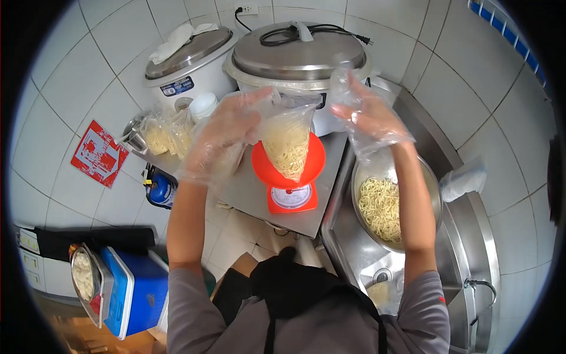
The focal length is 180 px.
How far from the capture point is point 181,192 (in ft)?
0.70

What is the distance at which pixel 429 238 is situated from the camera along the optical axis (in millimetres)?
224

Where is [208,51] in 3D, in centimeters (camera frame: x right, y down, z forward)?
(-27.1, -45.5, 46.8)

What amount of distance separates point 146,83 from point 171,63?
13.8 cm

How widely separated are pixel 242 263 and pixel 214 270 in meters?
0.24

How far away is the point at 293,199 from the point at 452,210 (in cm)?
68.7

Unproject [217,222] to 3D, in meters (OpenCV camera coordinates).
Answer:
(-0.564, 0.337, 1.376)

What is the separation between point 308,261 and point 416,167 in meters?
1.17

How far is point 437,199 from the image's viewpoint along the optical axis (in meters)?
0.44

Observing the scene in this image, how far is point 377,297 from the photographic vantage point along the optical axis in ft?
2.05

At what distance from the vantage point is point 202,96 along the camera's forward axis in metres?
0.56

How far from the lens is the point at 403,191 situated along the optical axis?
24.8 cm

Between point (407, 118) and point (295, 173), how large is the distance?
600 mm

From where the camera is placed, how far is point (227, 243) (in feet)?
4.26

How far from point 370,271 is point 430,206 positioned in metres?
0.72

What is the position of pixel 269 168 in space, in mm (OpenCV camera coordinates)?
(-36, -28, 397)

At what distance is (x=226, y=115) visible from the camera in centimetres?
21.6

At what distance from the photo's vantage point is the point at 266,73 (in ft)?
1.35
